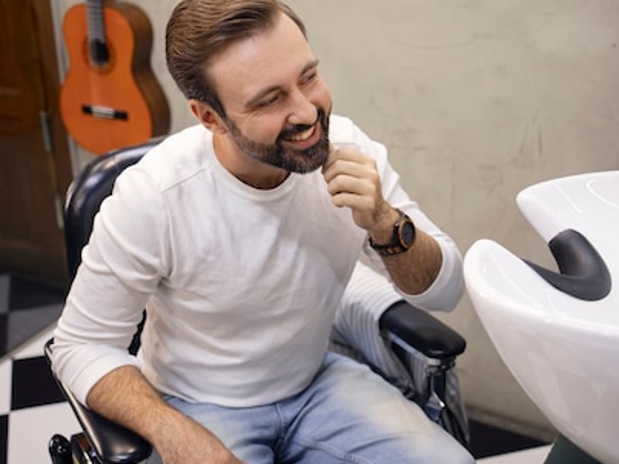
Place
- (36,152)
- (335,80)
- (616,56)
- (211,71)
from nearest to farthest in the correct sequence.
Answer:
(211,71) → (616,56) → (335,80) → (36,152)

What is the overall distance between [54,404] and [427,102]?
1.49m

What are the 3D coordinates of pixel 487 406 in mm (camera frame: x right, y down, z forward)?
(532, 520, 2350)

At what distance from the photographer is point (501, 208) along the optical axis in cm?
209

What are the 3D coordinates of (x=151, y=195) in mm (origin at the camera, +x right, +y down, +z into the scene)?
(-261, -60, 1282)

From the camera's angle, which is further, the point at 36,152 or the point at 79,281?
the point at 36,152

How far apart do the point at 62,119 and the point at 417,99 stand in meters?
1.40

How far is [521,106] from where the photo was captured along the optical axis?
1967 mm

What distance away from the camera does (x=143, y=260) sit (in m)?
1.28

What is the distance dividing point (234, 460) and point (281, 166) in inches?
18.3

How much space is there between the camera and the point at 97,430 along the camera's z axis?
118cm

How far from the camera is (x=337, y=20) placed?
2163mm

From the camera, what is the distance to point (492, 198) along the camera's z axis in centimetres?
209

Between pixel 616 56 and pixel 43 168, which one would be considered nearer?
pixel 616 56

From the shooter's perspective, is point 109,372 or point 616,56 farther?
point 616,56

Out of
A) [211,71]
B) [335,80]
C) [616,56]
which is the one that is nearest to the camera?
[211,71]

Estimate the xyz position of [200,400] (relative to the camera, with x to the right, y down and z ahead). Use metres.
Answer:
(-0.20, 0.30, 1.40)

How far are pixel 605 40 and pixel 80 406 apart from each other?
1393 millimetres

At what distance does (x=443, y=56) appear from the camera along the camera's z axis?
2.02 m

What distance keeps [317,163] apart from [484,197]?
0.97 metres

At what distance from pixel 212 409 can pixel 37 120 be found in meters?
1.82

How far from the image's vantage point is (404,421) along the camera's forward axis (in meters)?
1.37

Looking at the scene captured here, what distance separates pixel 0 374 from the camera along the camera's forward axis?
265cm
